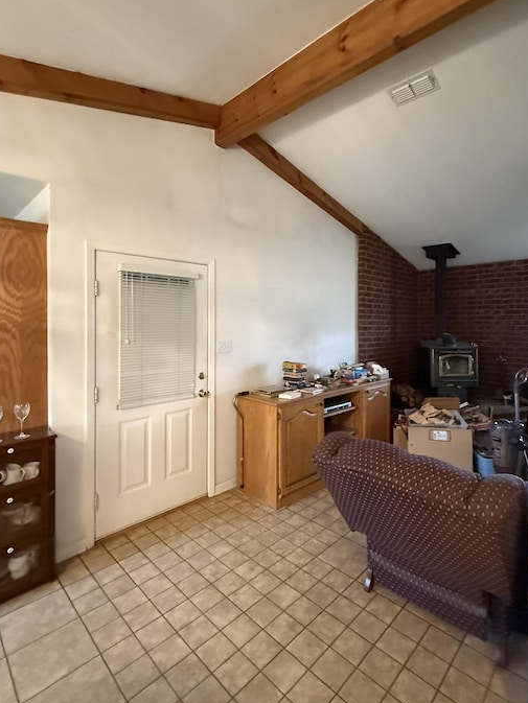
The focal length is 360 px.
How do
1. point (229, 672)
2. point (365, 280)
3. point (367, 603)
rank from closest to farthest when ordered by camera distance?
1. point (229, 672)
2. point (367, 603)
3. point (365, 280)

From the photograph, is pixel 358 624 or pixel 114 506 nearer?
pixel 358 624

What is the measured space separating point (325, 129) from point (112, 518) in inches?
140

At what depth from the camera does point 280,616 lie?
197cm

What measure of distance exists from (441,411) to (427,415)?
189 millimetres

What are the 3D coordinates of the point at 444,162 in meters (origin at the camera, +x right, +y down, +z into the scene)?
(1.70, -1.78, 3.12)

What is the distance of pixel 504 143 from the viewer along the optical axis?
108 inches

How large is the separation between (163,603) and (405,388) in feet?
12.8

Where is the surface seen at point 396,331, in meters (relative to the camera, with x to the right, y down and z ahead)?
(2.05, -0.33, 5.38)

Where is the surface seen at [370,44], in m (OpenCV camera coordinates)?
(0.60, -1.73, 1.86)

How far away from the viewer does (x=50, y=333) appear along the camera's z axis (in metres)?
2.42

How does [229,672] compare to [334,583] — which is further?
[334,583]

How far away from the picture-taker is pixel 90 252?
251cm

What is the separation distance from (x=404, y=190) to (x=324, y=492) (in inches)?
126

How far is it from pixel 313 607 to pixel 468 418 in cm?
240

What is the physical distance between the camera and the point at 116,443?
2749 millimetres

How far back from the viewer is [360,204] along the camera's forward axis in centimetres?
416

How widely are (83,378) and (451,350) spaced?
4353mm

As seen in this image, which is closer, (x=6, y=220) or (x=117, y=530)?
(x=6, y=220)

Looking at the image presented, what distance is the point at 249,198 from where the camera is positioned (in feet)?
11.0

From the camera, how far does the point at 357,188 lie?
3.85 m

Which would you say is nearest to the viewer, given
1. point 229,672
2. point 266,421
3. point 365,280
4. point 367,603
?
point 229,672

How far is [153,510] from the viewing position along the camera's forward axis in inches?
117
